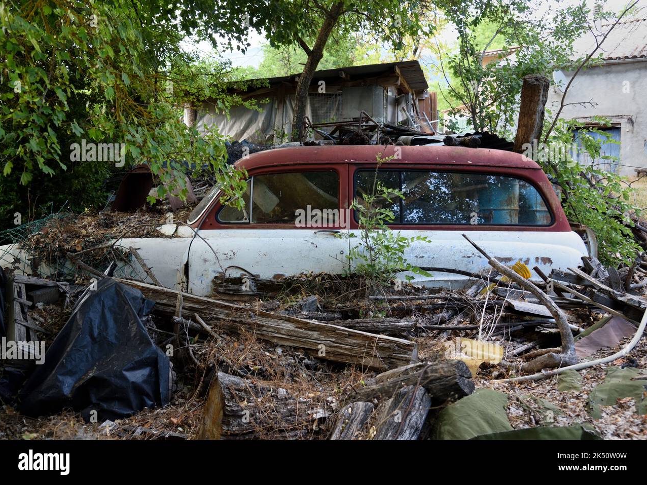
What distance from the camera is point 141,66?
4274 millimetres

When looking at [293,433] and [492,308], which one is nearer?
[293,433]

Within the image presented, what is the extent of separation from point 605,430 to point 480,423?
0.71 m

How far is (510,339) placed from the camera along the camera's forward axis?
4406mm

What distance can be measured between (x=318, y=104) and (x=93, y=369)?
13063 millimetres

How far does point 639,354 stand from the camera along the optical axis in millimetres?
3841

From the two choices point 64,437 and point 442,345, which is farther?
point 442,345

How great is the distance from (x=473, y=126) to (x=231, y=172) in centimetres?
683

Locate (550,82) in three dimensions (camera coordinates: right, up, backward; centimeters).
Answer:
(407, 287, -871)

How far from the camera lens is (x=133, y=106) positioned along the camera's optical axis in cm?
393

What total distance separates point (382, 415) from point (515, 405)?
0.89m

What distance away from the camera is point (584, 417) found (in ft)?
9.65

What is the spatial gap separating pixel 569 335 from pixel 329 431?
2129 mm

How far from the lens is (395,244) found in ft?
15.4

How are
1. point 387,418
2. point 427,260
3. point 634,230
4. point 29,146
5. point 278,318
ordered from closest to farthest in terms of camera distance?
point 387,418
point 29,146
point 278,318
point 427,260
point 634,230

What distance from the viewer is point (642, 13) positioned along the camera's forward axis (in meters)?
18.7

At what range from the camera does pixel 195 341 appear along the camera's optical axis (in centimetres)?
412

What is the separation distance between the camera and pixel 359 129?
21.1 ft

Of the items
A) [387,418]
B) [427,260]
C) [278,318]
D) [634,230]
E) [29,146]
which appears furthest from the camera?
[634,230]

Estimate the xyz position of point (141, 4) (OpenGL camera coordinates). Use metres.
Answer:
(-2.92, 3.82, -7.80)

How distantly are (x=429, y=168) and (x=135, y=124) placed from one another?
2868 millimetres

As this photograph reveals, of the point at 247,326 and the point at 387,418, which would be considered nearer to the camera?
the point at 387,418

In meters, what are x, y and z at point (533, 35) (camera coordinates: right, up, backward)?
(4.28, 4.23, -9.92)
